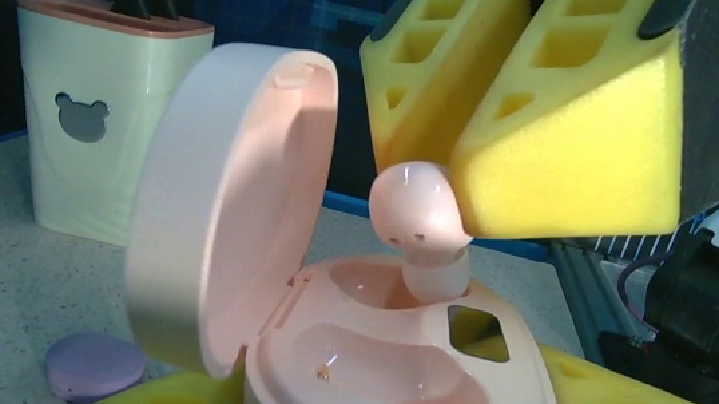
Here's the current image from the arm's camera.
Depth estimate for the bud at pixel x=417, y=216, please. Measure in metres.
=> 0.076 m
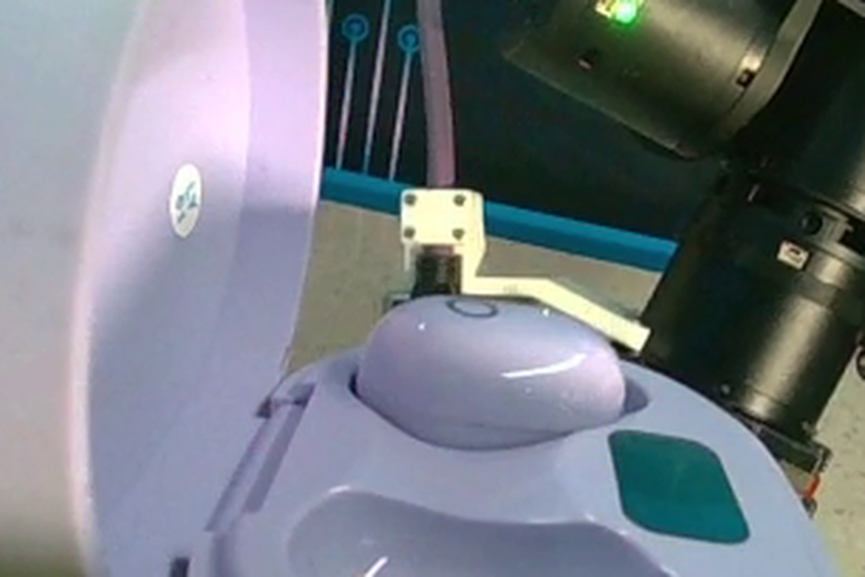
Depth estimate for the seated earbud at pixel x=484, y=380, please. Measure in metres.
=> 0.079 m
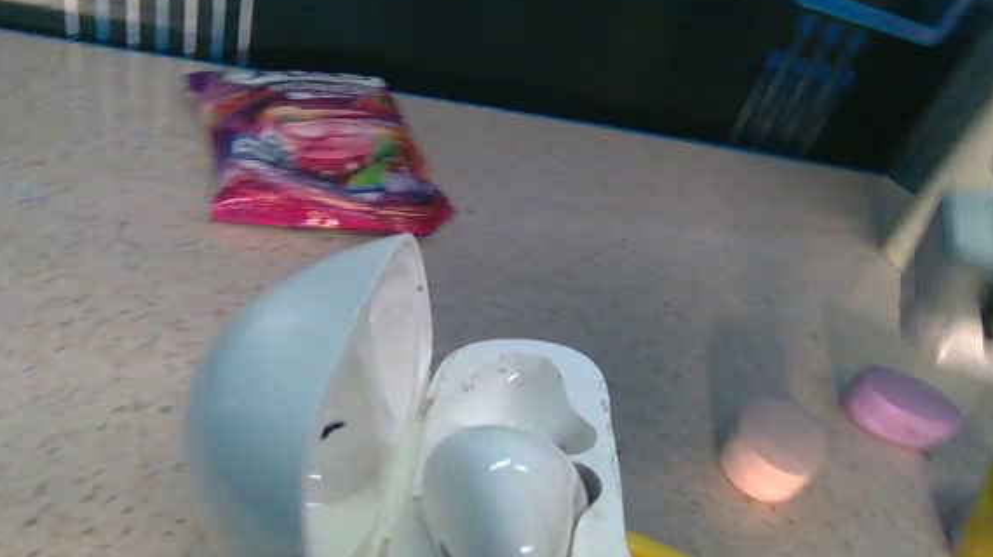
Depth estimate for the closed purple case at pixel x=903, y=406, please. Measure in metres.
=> 0.361 m
